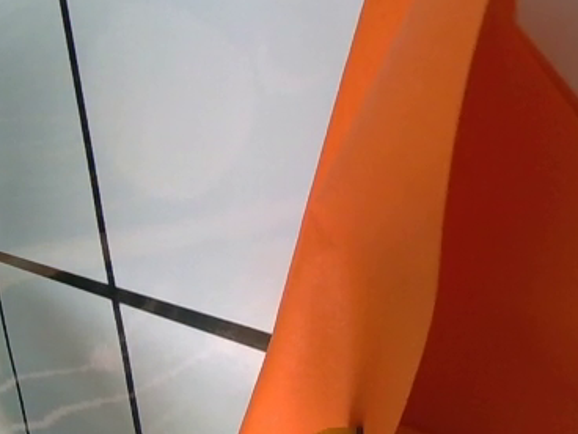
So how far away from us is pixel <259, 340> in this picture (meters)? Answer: I'd say 0.112 meters.
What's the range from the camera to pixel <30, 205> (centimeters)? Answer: 18.8 centimeters from the camera.
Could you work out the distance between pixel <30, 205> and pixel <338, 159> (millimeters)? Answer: Close to 132 millimeters.
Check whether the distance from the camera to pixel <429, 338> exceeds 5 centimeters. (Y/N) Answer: Y
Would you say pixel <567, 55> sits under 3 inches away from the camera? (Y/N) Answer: Y
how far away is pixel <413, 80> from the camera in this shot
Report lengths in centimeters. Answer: The depth is 7.1 centimeters.
